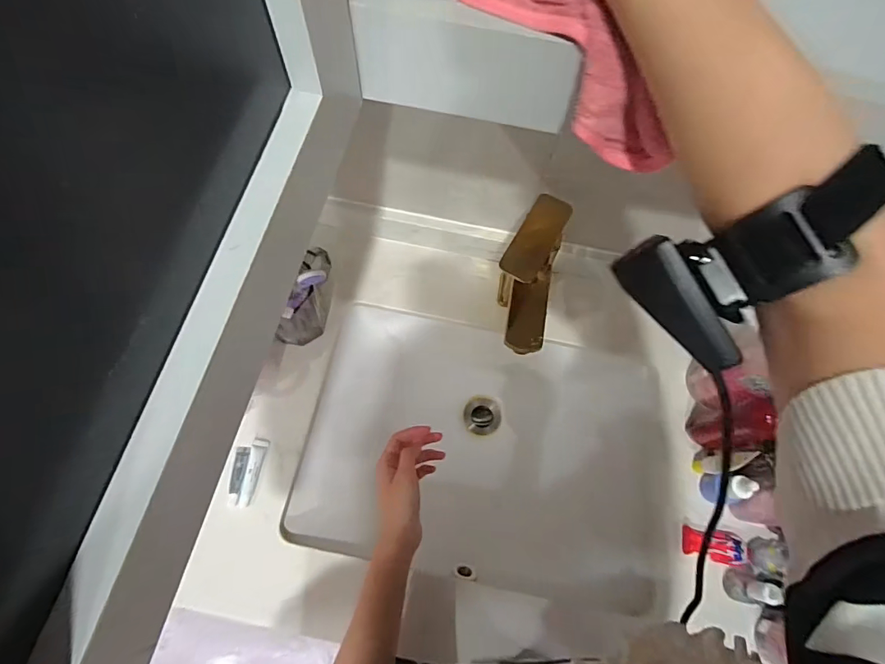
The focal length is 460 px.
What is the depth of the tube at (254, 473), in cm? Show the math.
Opposite edges: (262, 439), (241, 508)
Actual span ≈ 8.3 cm
Span in pixels = √((262 − 241)² + (508 − 439)²) = 72 px
Distance from the camera = focal length × actual span / span in pixels = 460 × 8.3 / 72 = 53.0 cm
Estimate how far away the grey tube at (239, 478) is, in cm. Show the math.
Opposite edges: (244, 445), (230, 504)
Actual span ≈ 7.0 cm
Span in pixels = √((244 − 230)² + (504 − 445)²) = 61 px
Distance from the camera = focal length × actual span / span in pixels = 460 × 7.0 / 61 = 52.8 cm
